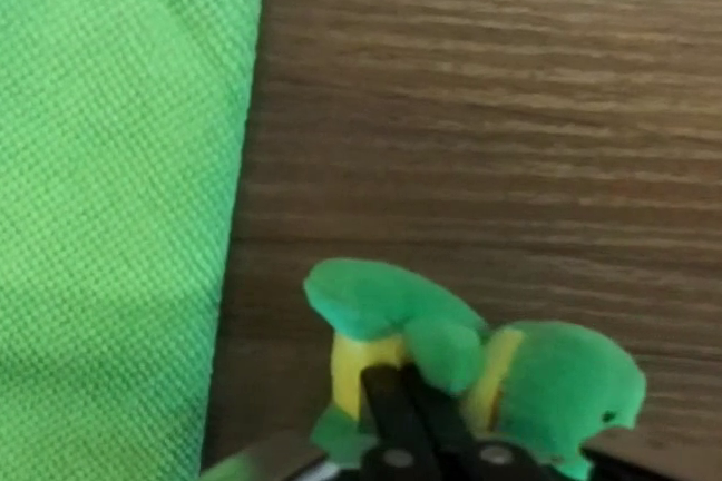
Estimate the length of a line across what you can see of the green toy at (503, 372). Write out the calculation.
Physical size ≈ 5.9 cm
Edge pixels: (331, 360), (645, 382)
Size in pixels = √((645 - 331)² + (382 - 360)²) = 315 px
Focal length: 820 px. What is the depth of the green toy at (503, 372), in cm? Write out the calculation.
Depth = focal length · physical size / size in pixels = 820 · 5.9 / 315 = 15.4 cm
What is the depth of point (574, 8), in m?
0.169
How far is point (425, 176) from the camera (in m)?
0.180
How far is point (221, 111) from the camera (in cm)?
16.3
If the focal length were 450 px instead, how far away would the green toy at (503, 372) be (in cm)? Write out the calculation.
Depth = focal length · physical size / size in pixels = 450 · 5.9 / 315 = 8.4 cm
